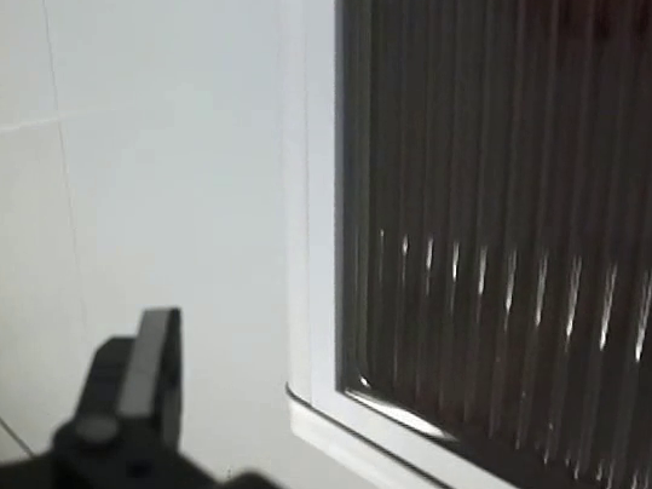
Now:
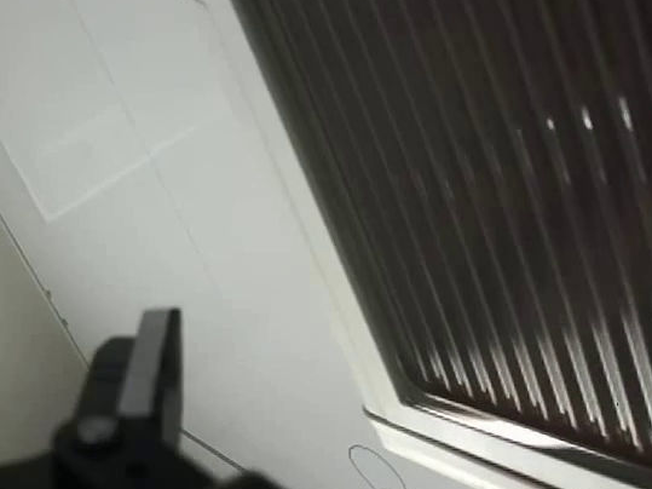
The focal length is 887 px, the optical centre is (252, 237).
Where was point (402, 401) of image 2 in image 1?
[336, 387]
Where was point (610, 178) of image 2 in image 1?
out of view
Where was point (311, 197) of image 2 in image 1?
[331, 169]
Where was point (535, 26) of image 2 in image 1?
out of view
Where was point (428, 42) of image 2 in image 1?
[533, 51]
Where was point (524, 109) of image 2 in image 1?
[605, 136]
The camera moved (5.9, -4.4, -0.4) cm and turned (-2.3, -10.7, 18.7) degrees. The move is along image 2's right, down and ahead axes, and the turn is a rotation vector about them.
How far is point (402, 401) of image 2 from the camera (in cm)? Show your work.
In image 1: (336, 387)
Lens distortion: small
With the camera's turn undone = (336, 387) rotated by (2.3, 10.7, -18.7) degrees = (545, 293)
Disparity in x = 545 − 402 = 143 px
Pixels from centre = 545 − 252 = 293 px
Depth = (focal length × move right − pixels from centre × move ahead) / disparity = (887 × 5.9 − 293 × (-0.4)) / 143 = (5233.3 − (-117.2)) / 143 = 5350.5 / 143 = 37.4 cm
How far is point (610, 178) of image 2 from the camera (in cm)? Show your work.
In image 1: out of view, so can't triangulate
Depth ≈ 22.9 cm
